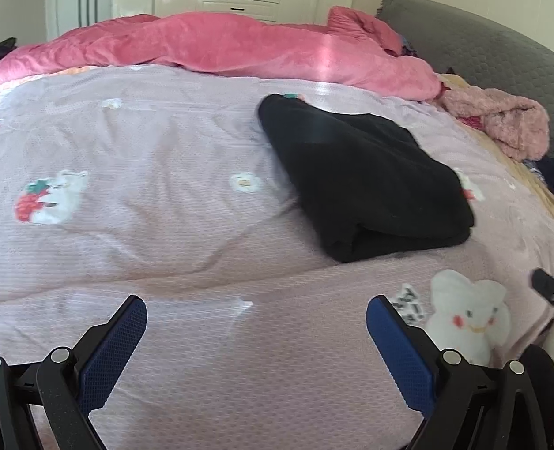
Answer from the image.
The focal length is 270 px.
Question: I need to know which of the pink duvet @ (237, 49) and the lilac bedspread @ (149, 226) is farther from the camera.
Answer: The pink duvet

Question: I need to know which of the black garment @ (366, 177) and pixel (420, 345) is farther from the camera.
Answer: The black garment @ (366, 177)

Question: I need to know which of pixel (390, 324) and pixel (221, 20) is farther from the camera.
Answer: Pixel (221, 20)

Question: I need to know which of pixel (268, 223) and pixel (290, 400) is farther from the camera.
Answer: Pixel (268, 223)

